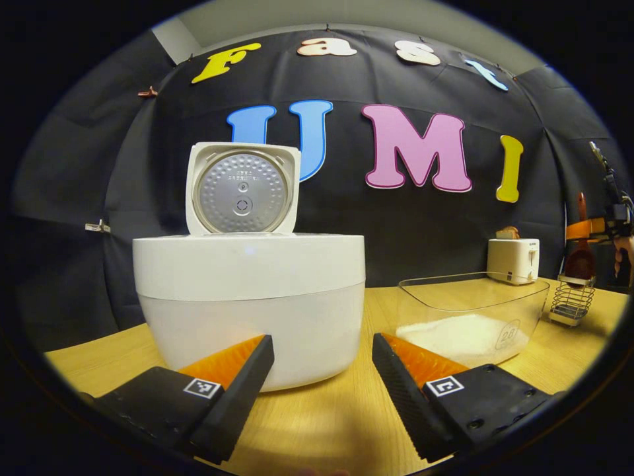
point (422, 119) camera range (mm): 508
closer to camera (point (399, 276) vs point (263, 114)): point (263, 114)
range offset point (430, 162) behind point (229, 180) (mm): 160
